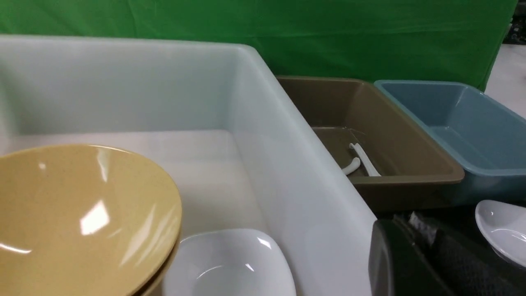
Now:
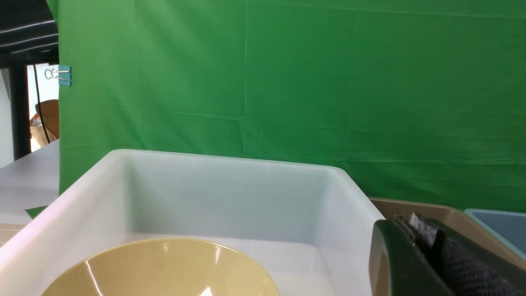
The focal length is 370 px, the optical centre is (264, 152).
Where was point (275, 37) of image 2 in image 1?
out of view
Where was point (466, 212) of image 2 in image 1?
[375, 84]
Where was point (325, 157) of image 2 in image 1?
[234, 34]
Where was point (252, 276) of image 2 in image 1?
[152, 180]
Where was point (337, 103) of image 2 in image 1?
out of view
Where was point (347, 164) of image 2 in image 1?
[258, 40]
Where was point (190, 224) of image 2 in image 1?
[86, 120]
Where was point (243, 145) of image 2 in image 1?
[135, 23]
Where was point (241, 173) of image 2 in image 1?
[137, 58]
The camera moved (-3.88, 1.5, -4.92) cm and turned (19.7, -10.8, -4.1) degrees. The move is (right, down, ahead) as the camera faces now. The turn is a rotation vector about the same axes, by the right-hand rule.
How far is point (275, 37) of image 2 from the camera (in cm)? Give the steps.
Same point in image 1: out of view, so can't triangulate
Estimated depth: about 65.4 cm
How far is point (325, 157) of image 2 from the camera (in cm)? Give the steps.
Same point in image 1: (234, 34)
Lens distortion: small
Without the rotation = (234, 34) rotated by (-19.7, 10.8, 4.1) degrees = (308, 166)
Disparity in x = 308 - 325 = -17 px
Pixels from centre = 308 - 264 = 44 px
Depth = (focal length * move right - pixels from centre * move ahead) / disparity = (370 * (-3.88) - 44 * (-4.92)) / (-17) = (-1435.6 - (-216.48)) / (-17) = -1219.12 / (-17) = 71.7 cm
